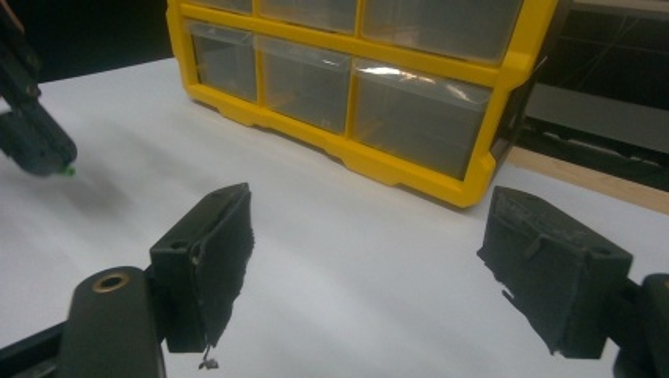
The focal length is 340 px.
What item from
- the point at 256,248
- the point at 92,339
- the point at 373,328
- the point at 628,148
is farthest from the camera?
the point at 628,148

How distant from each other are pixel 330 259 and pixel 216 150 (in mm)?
190

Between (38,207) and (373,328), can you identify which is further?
(38,207)

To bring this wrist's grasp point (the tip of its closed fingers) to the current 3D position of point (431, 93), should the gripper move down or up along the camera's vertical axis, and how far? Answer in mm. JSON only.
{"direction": "up", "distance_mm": 79}

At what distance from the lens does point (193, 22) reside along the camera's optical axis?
39.5cm

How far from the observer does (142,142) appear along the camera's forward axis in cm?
36.7

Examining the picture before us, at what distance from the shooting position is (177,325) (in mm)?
69

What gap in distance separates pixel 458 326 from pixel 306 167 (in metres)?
0.200

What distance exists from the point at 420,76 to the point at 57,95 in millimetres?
486

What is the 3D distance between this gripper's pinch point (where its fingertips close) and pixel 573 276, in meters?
0.060

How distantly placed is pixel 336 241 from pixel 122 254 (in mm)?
151

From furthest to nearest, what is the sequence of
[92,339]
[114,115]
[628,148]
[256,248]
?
[628,148]
[114,115]
[256,248]
[92,339]

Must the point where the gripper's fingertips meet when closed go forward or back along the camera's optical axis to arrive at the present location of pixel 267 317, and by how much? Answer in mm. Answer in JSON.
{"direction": "forward", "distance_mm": 92}

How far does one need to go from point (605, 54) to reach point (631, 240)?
1.557m

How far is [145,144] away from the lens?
0.365 m

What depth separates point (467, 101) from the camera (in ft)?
0.814

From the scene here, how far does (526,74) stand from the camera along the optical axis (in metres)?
0.219

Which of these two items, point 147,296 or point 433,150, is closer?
point 147,296

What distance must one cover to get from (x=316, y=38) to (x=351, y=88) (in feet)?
0.179

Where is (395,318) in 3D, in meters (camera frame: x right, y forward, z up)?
(0.037, 0.207, -0.079)

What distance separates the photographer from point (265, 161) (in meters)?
0.348

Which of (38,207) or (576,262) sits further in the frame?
(38,207)

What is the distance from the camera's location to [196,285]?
2.65 inches

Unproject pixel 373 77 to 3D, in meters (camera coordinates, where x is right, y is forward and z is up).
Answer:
(0.033, 0.285, 0.092)

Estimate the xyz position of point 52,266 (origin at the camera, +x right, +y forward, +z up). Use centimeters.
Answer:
(-18.7, 22.7, -5.2)

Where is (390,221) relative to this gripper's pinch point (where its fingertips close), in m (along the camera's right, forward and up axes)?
(0.037, 0.169, -0.020)

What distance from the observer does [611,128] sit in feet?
5.012
